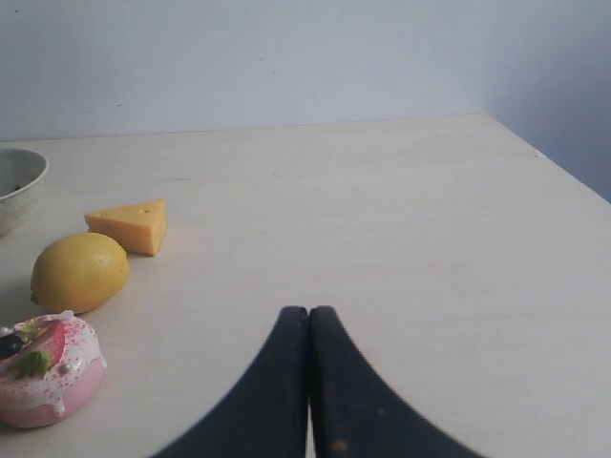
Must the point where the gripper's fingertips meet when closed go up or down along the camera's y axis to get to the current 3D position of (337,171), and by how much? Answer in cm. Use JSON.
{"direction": "up", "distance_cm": 8.1}

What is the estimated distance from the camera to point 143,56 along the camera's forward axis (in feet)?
2.05

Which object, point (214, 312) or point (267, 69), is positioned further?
point (267, 69)

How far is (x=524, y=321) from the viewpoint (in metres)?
0.36

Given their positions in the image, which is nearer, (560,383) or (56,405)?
(56,405)

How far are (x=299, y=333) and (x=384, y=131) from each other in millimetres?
604

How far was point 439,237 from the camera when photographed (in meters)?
0.45

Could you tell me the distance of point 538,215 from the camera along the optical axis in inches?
19.01

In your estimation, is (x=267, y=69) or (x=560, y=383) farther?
(x=267, y=69)

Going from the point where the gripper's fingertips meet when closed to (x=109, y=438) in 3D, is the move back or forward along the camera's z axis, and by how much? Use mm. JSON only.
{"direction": "forward", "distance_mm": 155}

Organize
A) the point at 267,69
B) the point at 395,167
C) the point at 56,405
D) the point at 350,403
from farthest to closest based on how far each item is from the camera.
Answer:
1. the point at 267,69
2. the point at 395,167
3. the point at 56,405
4. the point at 350,403

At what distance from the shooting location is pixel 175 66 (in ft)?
2.08

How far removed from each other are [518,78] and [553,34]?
0.231 feet

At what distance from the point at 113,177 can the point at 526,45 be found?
0.59 meters

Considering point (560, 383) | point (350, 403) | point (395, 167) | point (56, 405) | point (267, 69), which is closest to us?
point (350, 403)

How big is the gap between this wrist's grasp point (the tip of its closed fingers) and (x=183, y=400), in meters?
0.21

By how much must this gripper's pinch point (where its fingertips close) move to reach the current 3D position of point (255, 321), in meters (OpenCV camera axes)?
(-0.039, 0.051, 0.238)

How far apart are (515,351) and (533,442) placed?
69mm

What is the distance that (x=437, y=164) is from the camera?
58.0cm

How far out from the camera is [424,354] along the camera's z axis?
332mm

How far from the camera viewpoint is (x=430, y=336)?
34.5 centimetres

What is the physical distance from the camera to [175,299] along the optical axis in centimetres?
37.8

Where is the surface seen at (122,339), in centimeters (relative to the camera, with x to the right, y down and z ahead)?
(-13.1, 9.3, 34.1)

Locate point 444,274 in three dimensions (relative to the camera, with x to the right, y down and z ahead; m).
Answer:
(0.120, 0.055, 0.404)

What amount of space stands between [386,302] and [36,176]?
0.39 m

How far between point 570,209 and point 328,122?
0.35 metres

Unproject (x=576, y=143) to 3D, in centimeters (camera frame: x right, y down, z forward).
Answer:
(43.7, -10.7, 76.3)
